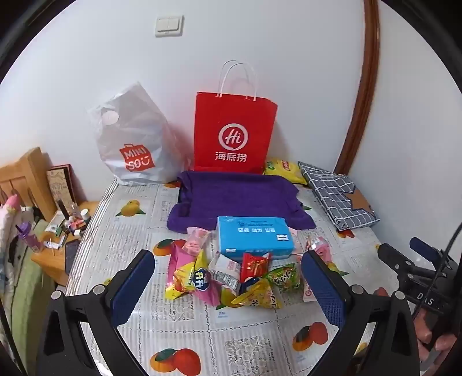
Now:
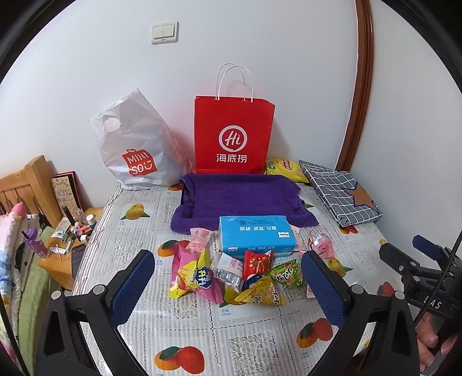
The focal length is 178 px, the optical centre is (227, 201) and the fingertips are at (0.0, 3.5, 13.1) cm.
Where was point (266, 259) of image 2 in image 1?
[264, 262]
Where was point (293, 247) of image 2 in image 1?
[291, 250]
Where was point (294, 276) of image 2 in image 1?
[292, 280]
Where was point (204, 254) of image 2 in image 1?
[202, 255]
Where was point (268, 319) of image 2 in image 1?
[264, 322]
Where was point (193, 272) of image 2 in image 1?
[190, 274]
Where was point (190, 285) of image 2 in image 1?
[186, 287]
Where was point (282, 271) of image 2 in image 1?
[280, 275]
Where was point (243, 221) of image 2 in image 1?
[242, 222]
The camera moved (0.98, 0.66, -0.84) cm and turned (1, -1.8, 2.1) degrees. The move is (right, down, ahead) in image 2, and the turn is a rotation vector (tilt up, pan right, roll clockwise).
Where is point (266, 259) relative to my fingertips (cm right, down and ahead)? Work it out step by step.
In image 1: (264, 262)
Lens distortion: small
With the camera's turn undone = (264, 262) rotated by (-1, 1.8, -2.1) degrees = (272, 264)
Parallax in x = 272 - 266 = 6 px, too small to triangulate
Depth ≈ 32.2 cm
Right of the camera ≈ 7.4 cm
Down from the camera ≈ 11.2 cm
From the fingertips = (right, down, depth) - fingertips = (7.4, 11.2, 32.2) - (0.0, 3.5, 13.1) = (7.4, 7.7, 19.1) cm
Between the fingers? no
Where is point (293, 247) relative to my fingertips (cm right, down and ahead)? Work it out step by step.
In image 1: (291, 250)
Lens distortion: small
With the camera's turn undone = (291, 250) rotated by (-1, 1.8, -2.1) degrees = (300, 251)
Parallax in x = 300 - 293 = 7 px, too small to triangulate
Depth ≈ 34.8 cm
Right of the camera ≈ 14.0 cm
Down from the camera ≈ 9.8 cm
From the fingertips = (right, down, depth) - fingertips = (14.0, 9.8, 34.8) - (0.0, 3.5, 13.1) = (14.0, 6.3, 21.7) cm
Between the fingers? no
